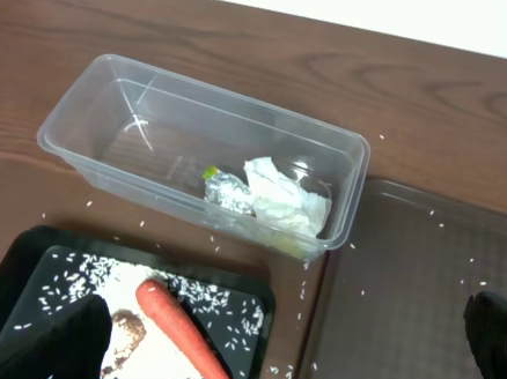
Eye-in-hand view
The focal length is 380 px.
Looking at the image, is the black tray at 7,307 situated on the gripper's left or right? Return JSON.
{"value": "left"}
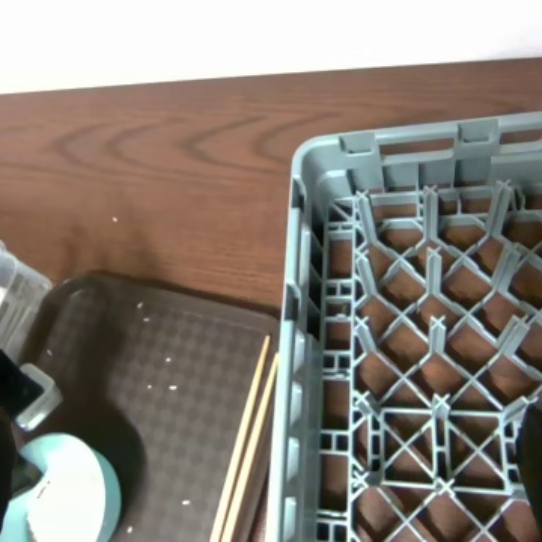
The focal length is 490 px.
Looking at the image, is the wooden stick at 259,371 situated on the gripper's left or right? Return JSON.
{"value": "left"}
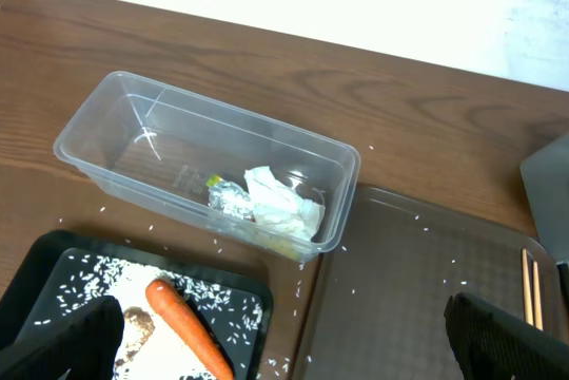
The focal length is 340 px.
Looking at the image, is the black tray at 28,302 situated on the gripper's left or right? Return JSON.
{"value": "left"}
